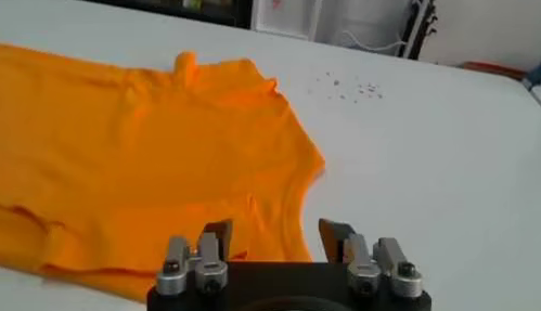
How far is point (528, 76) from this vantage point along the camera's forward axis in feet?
5.921

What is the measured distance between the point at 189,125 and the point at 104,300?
0.227 m

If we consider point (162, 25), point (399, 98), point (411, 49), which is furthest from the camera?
point (411, 49)

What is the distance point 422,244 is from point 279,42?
1.488ft

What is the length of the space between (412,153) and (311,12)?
4.228 ft

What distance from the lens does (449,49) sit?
194.2 cm

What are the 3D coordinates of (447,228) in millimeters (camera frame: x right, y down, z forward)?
(175, 72, 358)

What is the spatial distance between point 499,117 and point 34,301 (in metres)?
0.617

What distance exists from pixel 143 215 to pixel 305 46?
471mm

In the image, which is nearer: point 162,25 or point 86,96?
point 86,96

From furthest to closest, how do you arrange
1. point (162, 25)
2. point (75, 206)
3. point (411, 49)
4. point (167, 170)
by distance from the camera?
point (411, 49) > point (162, 25) > point (167, 170) > point (75, 206)

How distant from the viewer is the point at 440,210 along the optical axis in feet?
1.233

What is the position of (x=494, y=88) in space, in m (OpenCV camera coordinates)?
(0.390, -0.117, 0.622)

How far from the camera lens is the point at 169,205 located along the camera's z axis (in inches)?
12.98

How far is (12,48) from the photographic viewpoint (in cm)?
51.9

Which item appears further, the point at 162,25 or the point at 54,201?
the point at 162,25

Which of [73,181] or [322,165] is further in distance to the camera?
[322,165]

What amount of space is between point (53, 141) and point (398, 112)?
44.7 centimetres

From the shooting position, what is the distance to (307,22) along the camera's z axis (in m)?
1.608

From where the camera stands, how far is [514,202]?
400 millimetres

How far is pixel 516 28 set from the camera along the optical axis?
1830 mm

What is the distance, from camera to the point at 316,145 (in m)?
0.434

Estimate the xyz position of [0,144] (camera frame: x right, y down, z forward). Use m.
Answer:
(-0.282, -0.011, 0.359)
